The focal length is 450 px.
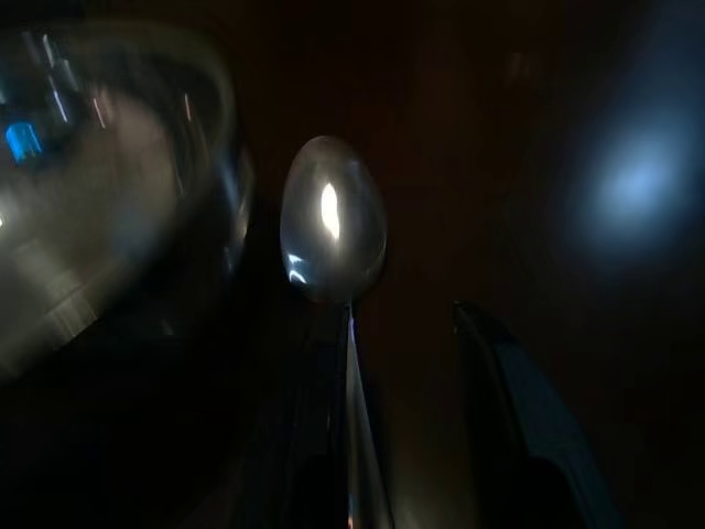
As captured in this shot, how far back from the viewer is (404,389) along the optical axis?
0.121 meters

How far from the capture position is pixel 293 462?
0.226ft

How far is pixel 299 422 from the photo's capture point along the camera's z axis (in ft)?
0.240

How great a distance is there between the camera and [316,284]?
11.6 centimetres

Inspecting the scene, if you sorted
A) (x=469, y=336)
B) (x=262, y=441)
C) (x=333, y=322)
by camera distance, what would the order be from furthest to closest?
(x=333, y=322) → (x=469, y=336) → (x=262, y=441)

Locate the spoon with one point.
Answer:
[331,216]

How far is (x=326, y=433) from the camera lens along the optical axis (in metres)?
0.072

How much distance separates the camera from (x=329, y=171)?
0.139m

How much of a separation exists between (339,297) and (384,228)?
0.120 feet

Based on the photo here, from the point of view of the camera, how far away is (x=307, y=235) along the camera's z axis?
0.130 m

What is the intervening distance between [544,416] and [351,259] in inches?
2.65

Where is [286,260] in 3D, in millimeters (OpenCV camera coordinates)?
(-19, 1, 127)

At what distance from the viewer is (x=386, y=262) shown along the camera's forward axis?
4.87 inches

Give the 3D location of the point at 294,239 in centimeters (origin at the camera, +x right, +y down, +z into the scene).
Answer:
(-1.7, -0.5, 13.0)

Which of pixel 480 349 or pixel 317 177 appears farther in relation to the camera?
pixel 317 177

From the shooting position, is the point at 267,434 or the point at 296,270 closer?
the point at 267,434
